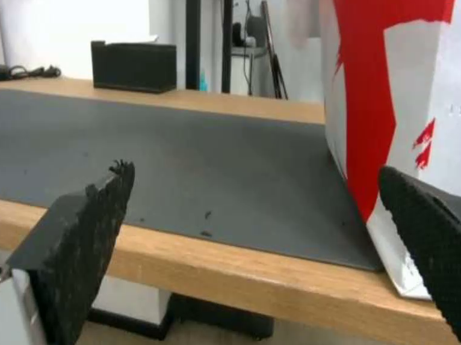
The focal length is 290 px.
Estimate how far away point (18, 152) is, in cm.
39.0
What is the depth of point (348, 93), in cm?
24.4
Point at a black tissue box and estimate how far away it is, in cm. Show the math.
Position in the image: (135, 65)
Opposite edges: (92, 65), (176, 67)
Size in pixels = √((176 - 92)² + (67 - 65)²) = 84 px
Actual size ≈ 22.9 cm
Depth = focal length · actual size / size in pixels = 290 · 22.9 / 84 = 79.1 cm
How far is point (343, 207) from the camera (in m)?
0.315
